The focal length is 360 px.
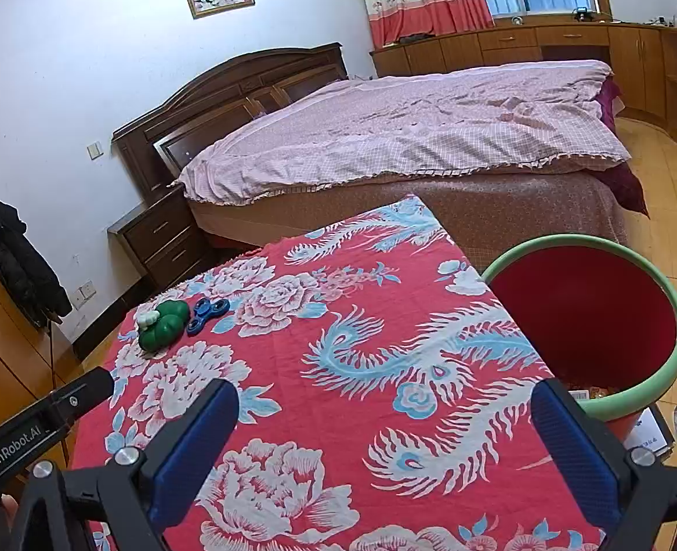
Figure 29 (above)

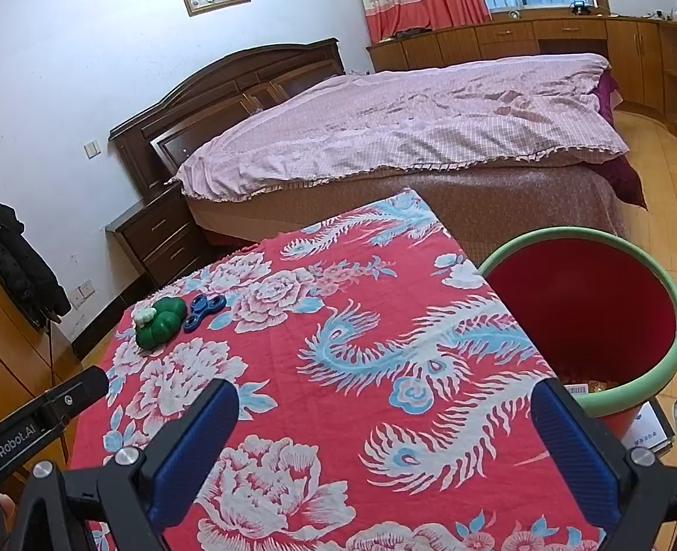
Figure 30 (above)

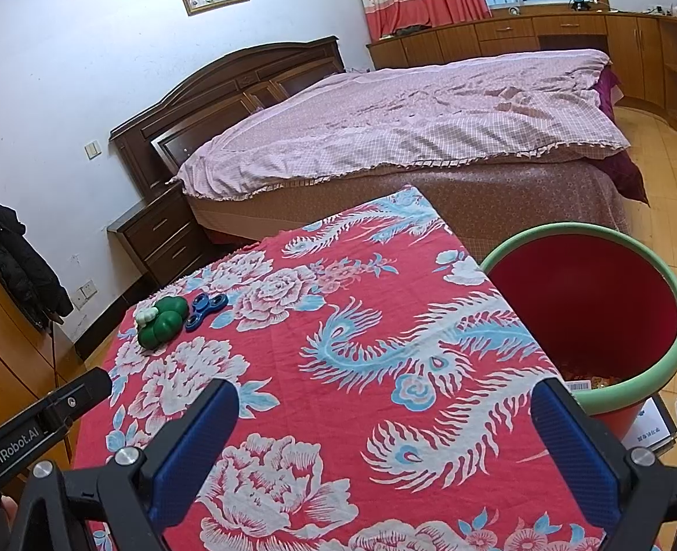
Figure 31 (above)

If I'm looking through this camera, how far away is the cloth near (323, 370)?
12.3 inches
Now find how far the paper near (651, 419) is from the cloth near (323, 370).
18.5 inches
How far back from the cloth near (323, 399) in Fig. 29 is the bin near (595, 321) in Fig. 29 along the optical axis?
3.4 inches
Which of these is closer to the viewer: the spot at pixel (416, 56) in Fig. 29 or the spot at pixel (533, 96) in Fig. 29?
The spot at pixel (533, 96) in Fig. 29
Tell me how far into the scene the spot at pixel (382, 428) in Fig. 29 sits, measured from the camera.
9.8 inches
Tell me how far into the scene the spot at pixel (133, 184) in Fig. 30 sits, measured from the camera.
73.7 inches
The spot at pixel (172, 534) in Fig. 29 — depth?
8.7 inches
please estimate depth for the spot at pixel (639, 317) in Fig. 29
12.1 inches
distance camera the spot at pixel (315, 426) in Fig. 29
10.8 inches
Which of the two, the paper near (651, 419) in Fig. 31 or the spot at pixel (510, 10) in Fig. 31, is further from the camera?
The spot at pixel (510, 10) in Fig. 31
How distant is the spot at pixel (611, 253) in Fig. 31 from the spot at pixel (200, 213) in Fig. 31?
70.8 inches
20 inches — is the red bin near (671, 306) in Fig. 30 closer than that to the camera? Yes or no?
Yes
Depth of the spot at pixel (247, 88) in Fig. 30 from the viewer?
89.1 inches
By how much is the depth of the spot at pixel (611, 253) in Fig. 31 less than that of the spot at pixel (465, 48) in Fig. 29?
86.2 inches
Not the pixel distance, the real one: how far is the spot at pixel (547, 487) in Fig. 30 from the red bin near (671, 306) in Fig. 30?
9.2 inches
